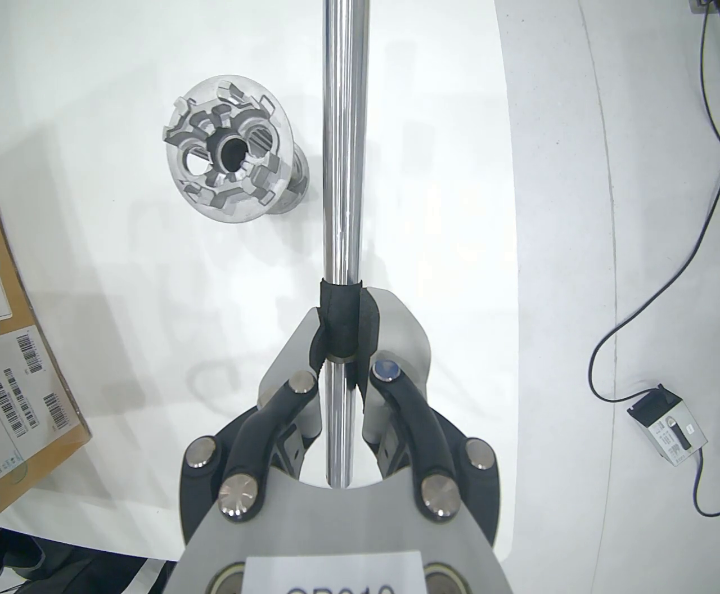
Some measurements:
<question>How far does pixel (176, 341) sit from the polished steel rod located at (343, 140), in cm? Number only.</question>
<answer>20.0</answer>
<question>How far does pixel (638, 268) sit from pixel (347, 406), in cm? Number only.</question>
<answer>91.3</answer>
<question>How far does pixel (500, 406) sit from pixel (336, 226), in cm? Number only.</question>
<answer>17.4</answer>
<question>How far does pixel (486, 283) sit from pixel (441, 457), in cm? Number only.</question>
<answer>13.4</answer>
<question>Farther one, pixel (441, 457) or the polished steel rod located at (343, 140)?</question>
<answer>polished steel rod located at (343, 140)</answer>
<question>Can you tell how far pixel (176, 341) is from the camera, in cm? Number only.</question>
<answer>21.3</answer>
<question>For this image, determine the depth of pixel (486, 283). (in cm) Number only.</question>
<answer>16.9</answer>
